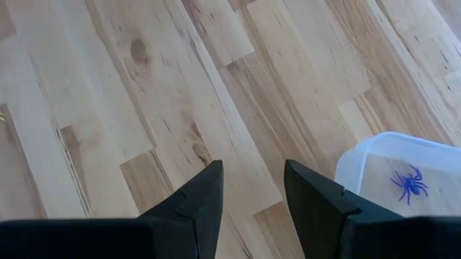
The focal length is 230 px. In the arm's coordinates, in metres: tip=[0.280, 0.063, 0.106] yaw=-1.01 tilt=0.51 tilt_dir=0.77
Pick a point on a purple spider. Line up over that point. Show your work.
Purple spider: at (412, 184)
Spot straight below the gripper: (261, 165)
Gap right in the picture ~ 0.138 m
Gap up in the picture ~ -0.018 m
Picture right, in the arm's axes = (cos(yaw), sin(yaw)) = (cos(-1.01), sin(-1.01)) = (0.532, -0.847)
Picture up, in the arm's axes = (-sin(yaw), cos(yaw)) = (0.847, 0.532)
Move = gap right * picture right + gap up * picture up = 0.138 * (0.532, -0.847) + (-0.018) * (0.847, 0.532) = (0.058, -0.126) m
New position = tip + move = (0.280, 0.063) + (0.058, -0.126) = (0.338, -0.063) m
Length of the move = sqrt(0.058**2 + (-0.126)**2) = 0.139 m
Lined up before the move (within 0.02 m)? 0.139 >= 0.02, so no
